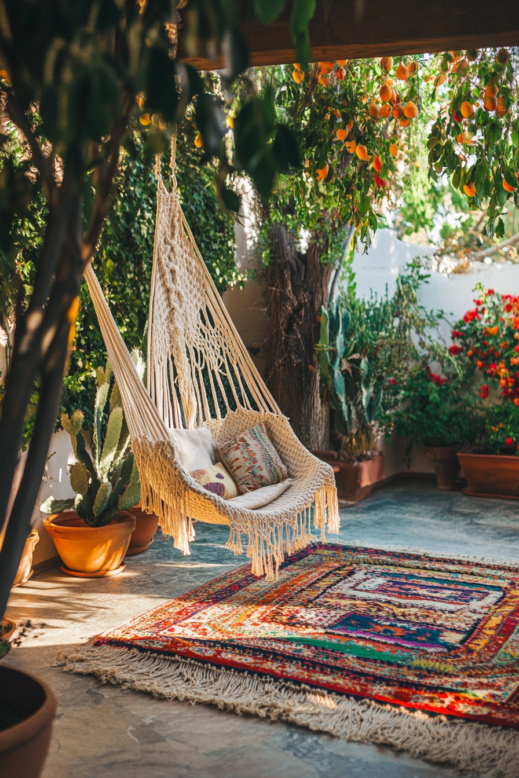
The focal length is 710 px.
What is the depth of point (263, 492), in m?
2.77
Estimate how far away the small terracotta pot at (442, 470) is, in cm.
493.8
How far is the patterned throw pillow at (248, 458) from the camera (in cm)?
303.7
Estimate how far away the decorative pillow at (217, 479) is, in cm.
296.5
